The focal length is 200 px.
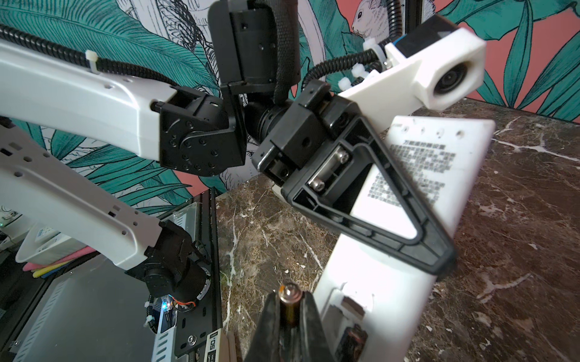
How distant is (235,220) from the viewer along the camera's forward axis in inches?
20.00

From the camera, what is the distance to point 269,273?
377 mm

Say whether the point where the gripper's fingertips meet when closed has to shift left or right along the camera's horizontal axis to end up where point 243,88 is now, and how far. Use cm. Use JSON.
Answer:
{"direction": "left", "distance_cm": 3.6}

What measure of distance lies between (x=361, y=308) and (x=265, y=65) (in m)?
0.163

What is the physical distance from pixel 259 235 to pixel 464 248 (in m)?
0.353

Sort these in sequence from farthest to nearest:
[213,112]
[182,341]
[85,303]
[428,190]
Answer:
[85,303] > [182,341] > [213,112] > [428,190]

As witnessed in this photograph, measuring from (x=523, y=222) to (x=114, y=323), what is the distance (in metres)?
0.741

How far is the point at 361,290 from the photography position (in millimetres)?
102

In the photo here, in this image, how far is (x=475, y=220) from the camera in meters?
0.313

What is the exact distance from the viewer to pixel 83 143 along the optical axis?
0.491 m

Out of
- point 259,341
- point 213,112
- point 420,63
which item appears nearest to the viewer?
point 259,341

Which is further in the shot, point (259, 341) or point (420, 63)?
point (420, 63)

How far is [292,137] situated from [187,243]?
315 mm

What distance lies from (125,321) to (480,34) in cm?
96.6

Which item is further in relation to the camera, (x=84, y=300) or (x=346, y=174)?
(x=84, y=300)

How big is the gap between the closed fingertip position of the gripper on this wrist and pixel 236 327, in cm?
29.8

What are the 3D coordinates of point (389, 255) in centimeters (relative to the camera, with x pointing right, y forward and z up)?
(4.9, 9.8, -3.1)

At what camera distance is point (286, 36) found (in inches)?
5.73

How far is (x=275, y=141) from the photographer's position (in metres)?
0.122

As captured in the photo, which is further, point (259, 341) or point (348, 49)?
point (348, 49)

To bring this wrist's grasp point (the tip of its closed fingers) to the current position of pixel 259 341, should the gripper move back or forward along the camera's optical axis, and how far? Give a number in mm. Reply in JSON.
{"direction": "back", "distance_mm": 30}

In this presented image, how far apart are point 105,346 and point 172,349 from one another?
170 mm

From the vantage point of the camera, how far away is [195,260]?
1.441ft

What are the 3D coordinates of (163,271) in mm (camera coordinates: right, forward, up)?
(-185, 302, -117)

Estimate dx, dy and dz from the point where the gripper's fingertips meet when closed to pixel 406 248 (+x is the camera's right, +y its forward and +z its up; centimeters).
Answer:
(5.6, 0.0, 2.4)

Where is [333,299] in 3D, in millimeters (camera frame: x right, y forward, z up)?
(24, 107, -55)

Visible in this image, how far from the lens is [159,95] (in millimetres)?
179
